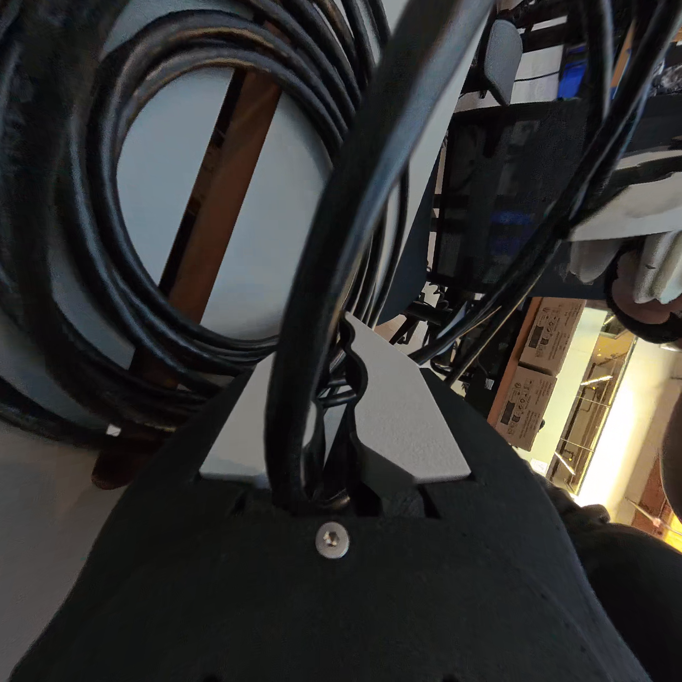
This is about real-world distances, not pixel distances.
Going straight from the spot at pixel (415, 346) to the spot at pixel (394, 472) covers 2.498 meters.
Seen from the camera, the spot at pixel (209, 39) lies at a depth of 0.090 meters.
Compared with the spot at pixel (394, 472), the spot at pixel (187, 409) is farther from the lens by 0.055 meters.
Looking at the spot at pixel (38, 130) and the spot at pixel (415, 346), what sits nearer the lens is the spot at pixel (38, 130).
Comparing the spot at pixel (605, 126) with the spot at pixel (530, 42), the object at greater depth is the spot at pixel (530, 42).
